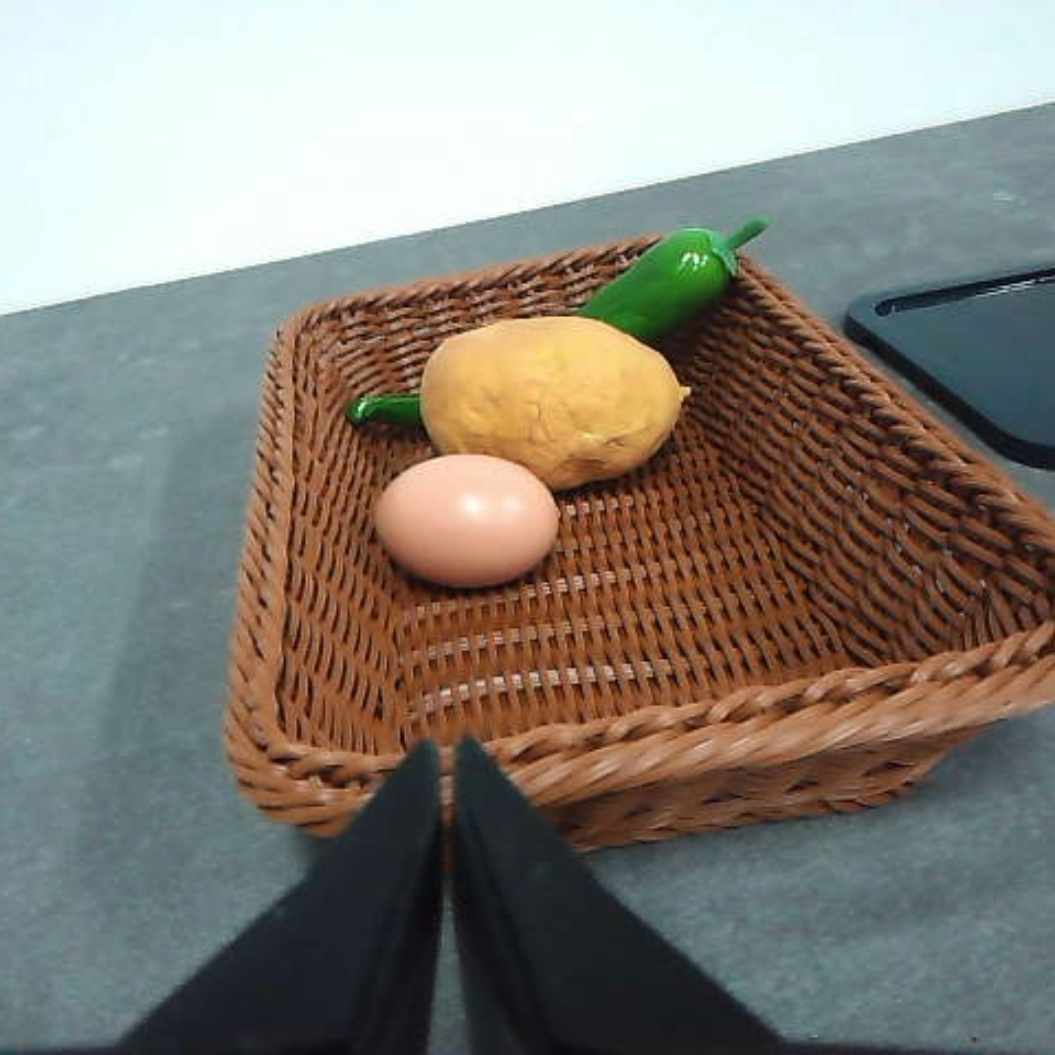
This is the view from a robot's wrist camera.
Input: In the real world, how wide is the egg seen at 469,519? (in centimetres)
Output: 5.9 centimetres
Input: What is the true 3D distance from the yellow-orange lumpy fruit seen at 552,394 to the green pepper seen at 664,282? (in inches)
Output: 3.3 inches
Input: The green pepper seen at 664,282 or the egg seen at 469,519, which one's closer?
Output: The egg
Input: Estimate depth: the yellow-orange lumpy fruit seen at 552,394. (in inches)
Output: 13.3 inches
